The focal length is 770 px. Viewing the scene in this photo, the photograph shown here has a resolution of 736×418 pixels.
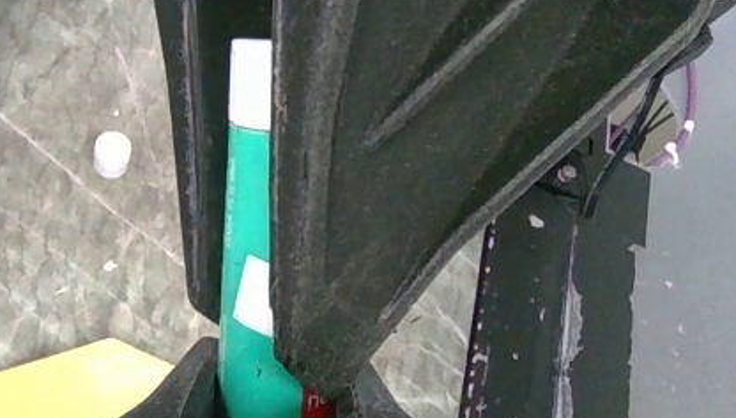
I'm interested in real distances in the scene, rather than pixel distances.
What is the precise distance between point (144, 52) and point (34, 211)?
0.424ft

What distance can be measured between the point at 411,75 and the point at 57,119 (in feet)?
1.292

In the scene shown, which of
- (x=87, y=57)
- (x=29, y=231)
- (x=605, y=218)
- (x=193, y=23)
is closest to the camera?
(x=193, y=23)

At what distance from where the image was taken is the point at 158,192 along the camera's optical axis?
0.448m

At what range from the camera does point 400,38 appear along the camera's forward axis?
9.7cm

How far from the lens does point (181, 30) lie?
0.371ft

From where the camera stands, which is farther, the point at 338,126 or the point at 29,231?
the point at 29,231

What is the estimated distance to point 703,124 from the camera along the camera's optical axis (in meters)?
0.648

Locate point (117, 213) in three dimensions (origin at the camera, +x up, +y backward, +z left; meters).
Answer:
(-0.003, -0.433, 0.145)

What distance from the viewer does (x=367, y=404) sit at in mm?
106

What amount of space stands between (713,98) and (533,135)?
2.030 feet

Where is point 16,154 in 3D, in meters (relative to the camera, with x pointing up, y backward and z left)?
(0.031, -0.425, 0.200)

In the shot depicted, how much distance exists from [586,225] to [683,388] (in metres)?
0.130

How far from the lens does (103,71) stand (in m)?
0.467

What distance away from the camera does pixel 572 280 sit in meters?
0.532

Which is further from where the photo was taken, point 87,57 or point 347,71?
point 87,57

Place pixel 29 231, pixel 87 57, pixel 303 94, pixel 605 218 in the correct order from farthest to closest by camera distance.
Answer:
pixel 605 218 → pixel 87 57 → pixel 29 231 → pixel 303 94

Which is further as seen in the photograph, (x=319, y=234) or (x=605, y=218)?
(x=605, y=218)

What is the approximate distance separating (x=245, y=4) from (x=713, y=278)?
1.804 ft

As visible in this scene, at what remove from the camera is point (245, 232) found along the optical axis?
109 millimetres

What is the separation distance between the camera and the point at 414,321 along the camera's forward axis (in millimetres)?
477

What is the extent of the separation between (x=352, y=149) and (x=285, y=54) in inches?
0.56

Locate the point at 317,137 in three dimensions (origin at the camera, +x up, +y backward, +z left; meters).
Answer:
(0.008, -0.092, 0.006)
